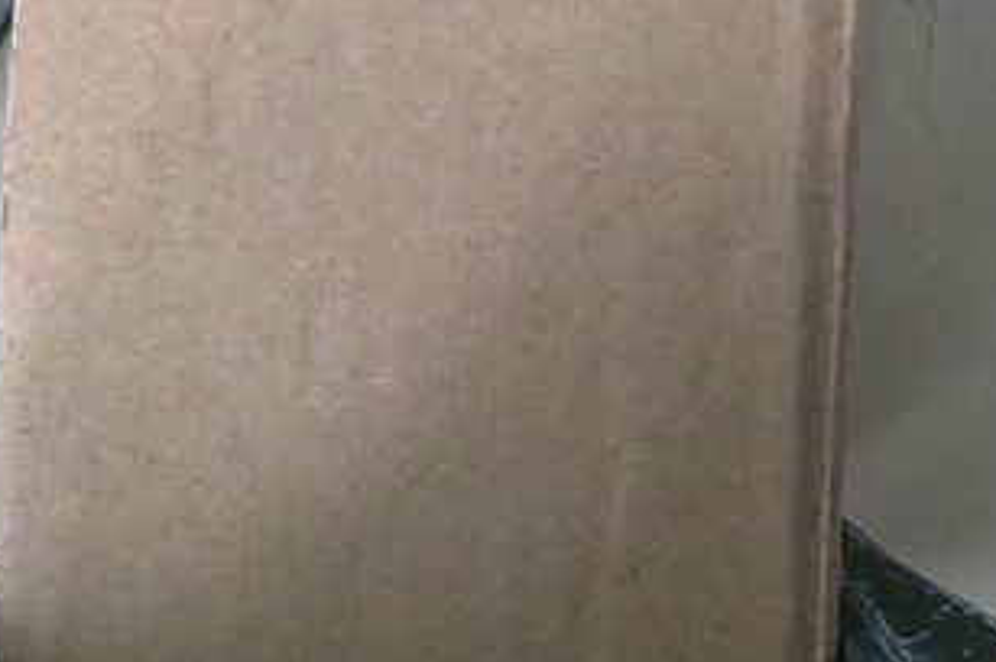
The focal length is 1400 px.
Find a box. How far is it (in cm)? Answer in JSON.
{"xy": [413, 520], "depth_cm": 9.7}
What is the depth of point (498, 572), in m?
0.096
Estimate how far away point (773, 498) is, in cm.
9.5
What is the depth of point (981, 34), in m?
0.270
